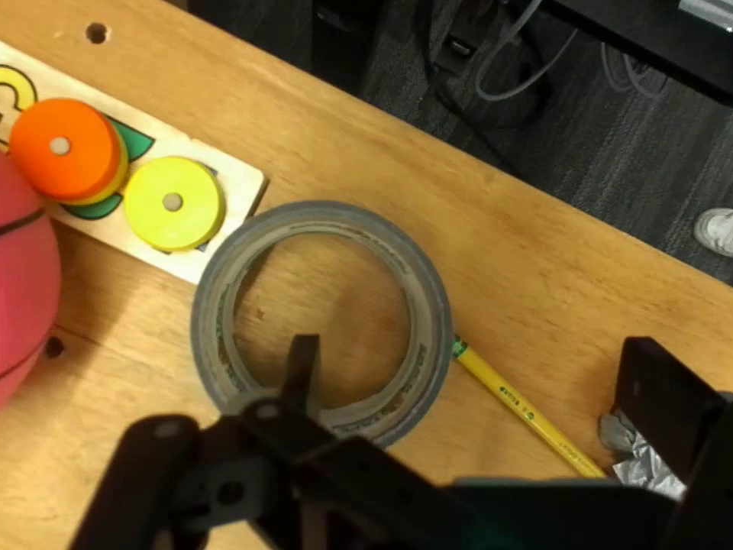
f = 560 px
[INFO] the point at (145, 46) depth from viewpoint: 24 cm
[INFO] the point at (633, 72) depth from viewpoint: 120 cm
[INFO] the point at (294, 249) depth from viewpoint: 24 cm
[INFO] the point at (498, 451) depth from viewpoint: 25 cm
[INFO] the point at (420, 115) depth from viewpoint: 116 cm
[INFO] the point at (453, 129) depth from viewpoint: 117 cm
